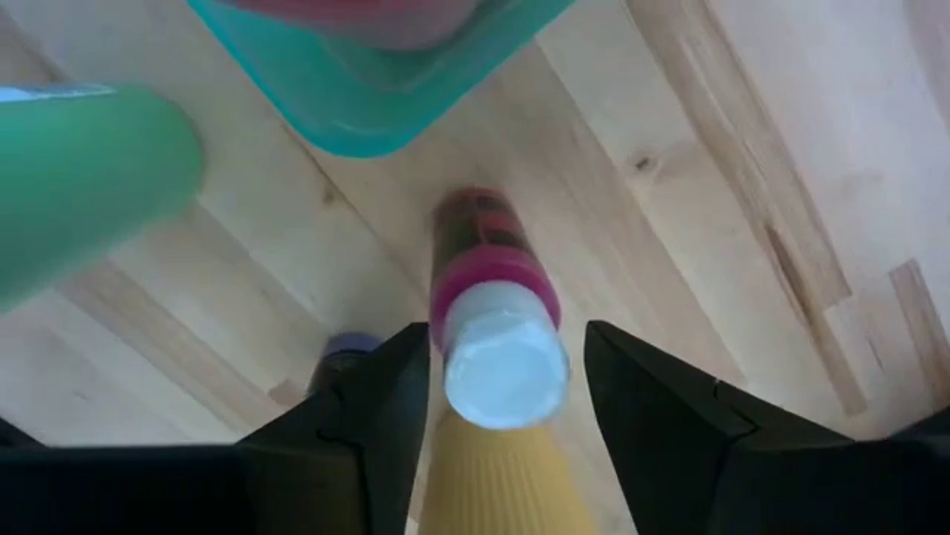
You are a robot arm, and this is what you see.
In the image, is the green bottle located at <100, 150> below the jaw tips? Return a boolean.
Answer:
False.
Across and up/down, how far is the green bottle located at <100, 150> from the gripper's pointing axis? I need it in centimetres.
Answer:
It's 10.8 cm left and 3.9 cm up.
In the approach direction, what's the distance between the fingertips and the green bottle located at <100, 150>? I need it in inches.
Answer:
1.2 in along the approach axis.
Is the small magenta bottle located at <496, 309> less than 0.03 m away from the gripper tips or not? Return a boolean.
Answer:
true
